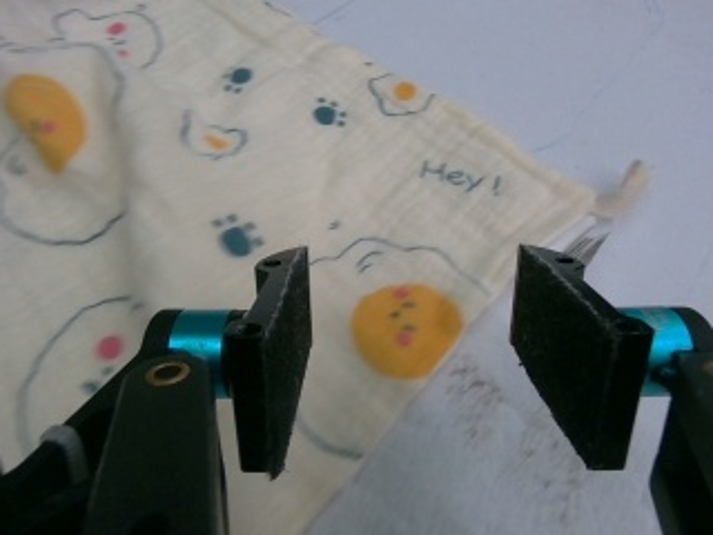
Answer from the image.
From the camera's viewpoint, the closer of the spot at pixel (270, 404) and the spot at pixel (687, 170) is the spot at pixel (270, 404).
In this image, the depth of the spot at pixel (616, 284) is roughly 173 mm.
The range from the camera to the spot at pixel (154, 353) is 76 mm.
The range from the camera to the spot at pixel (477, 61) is 236 mm.
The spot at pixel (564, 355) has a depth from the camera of 81 mm.
